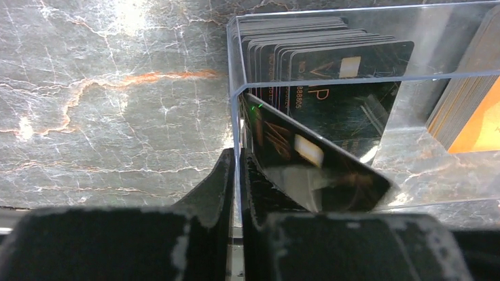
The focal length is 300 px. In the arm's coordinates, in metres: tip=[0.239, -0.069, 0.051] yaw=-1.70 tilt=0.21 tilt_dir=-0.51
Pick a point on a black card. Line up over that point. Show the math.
Black card: at (280, 141)
Spot straight below the gripper: (232, 102)
Gap right in the picture ≈ 0.023 m
Gap up in the picture ≈ 0.000 m
Picture right, in the arm's axes = (cos(yaw), sin(yaw)) = (cos(-1.70), sin(-1.70)) = (-0.129, -0.992)
Picture up, in the arm's axes = (-sin(yaw), cos(yaw)) = (0.992, -0.129)
Move = gap right · picture right + gap up · picture up = 0.023 · (-0.129, -0.992) + 0.000 · (0.992, -0.129) = (-0.003, -0.023) m
Goal = tip + move = (0.239, -0.069) + (-0.003, -0.023) = (0.236, -0.092) m
Distance to move = √((-0.003)² + (-0.023)²) = 0.023 m
Lined up before moving (within 0.02 m)? 0.023 ≥ 0.02, so no
